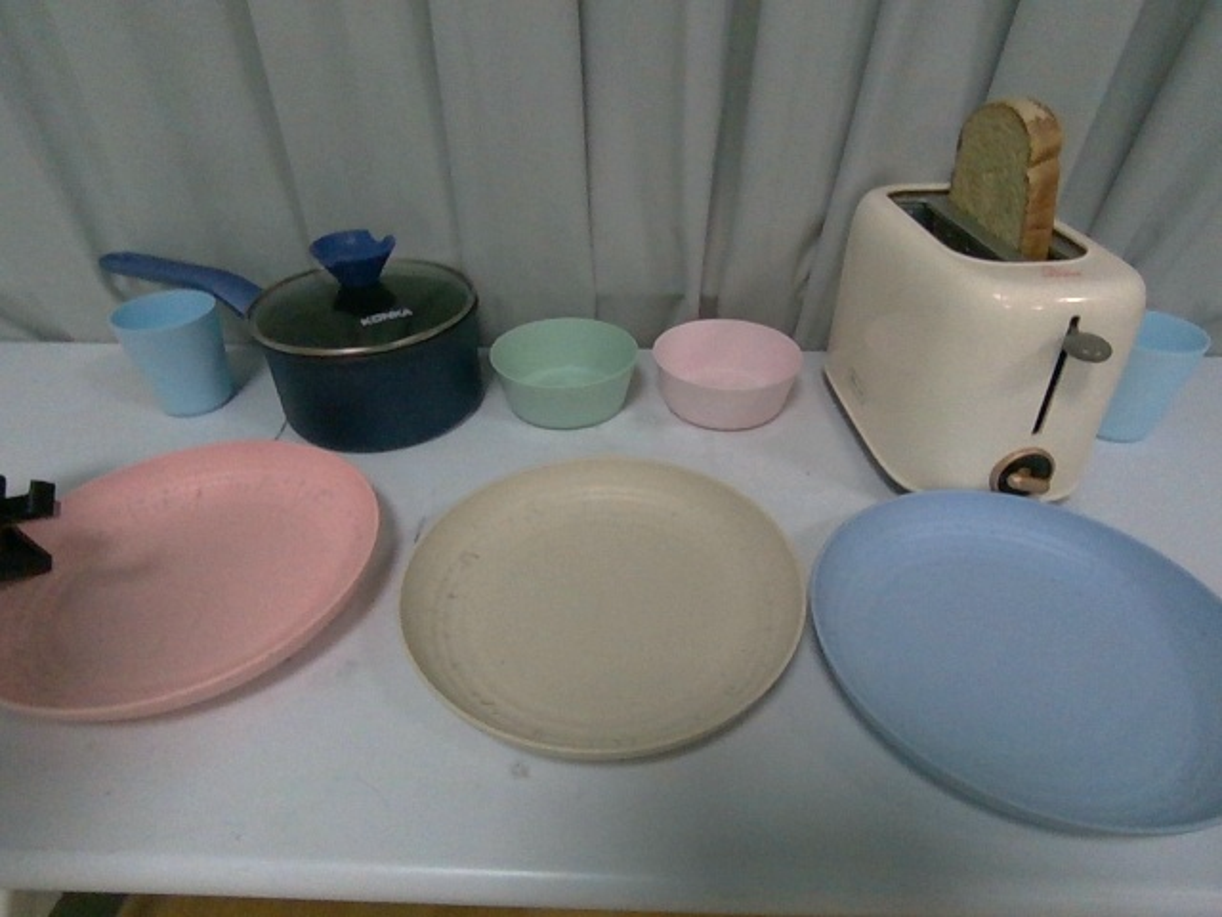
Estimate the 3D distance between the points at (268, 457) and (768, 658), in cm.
37.2
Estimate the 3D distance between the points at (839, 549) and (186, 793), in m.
0.364
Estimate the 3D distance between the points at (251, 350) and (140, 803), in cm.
32.9
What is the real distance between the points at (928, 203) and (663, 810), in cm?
46.7
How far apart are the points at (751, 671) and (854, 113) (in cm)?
41.3
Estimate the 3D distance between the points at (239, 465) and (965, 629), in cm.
49.1
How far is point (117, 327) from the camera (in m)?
0.568
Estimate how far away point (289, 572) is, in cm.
45.5
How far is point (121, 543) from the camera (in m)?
0.480
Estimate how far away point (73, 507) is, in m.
0.494
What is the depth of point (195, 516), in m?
0.497
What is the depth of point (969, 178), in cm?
53.6
